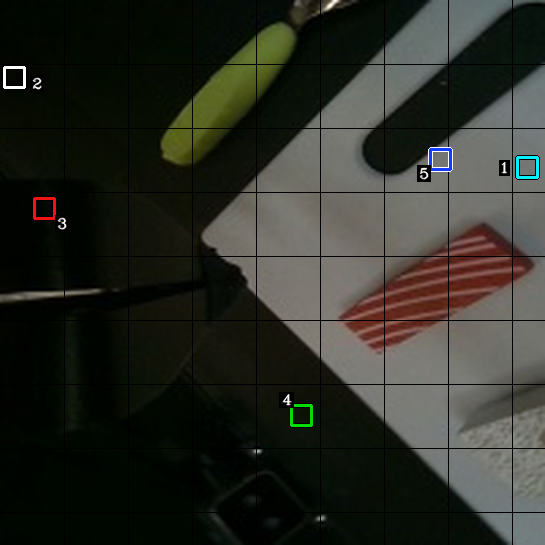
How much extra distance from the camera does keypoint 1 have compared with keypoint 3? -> Around 8.9 cm, I think.
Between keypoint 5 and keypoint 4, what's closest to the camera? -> Keypoint 5, I think.
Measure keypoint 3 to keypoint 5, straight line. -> ~13.6 cm
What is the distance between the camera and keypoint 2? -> Looks like 30.6 cm.
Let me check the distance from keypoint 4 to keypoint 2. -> approx 27.8 cm
